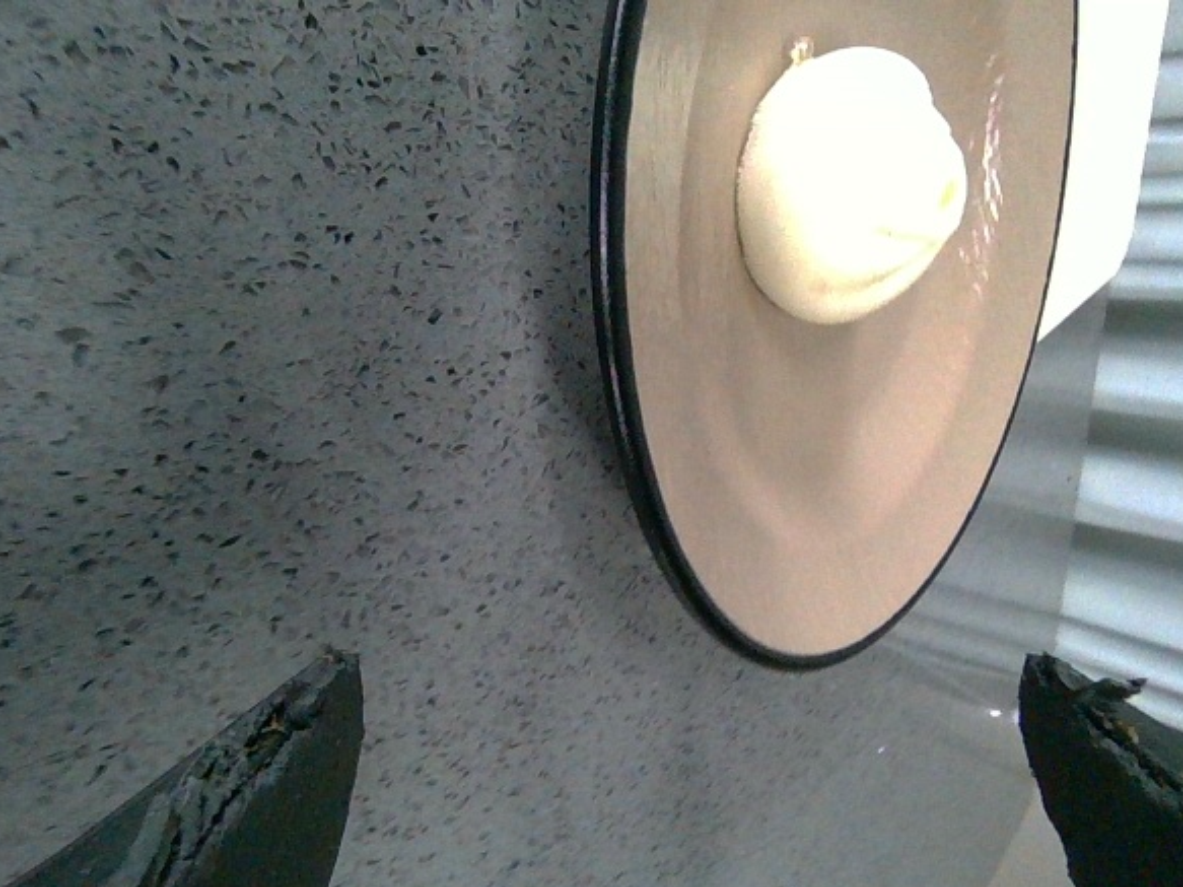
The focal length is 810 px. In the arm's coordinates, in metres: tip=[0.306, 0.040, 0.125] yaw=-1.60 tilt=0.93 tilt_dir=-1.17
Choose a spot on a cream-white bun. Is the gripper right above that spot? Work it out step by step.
Cream-white bun: at (853, 181)
Spot straight below the gripper: (324, 565)
Gap right in the picture ≈ 0.082 m
Gap up in the picture ≈ 0.073 m
Picture right, in the arm's axes = (cos(yaw), sin(yaw)) = (cos(-1.60), sin(-1.60)) = (-0.029, -1.000)
Picture up, in the arm's axes = (-sin(yaw), cos(yaw)) = (1.000, -0.029)
Move = gap right · picture right + gap up · picture up = 0.082 · (-0.029, -1.000) + 0.073 · (1.000, -0.029) = (0.071, -0.084) m
Target = tip + move = (0.306, 0.040) + (0.071, -0.084) = (0.377, -0.044) m
Distance to move = √(0.071² + (-0.084)²) = 0.110 m
Lined up (within 0.02 m)? 0.110 ≥ 0.02, so no
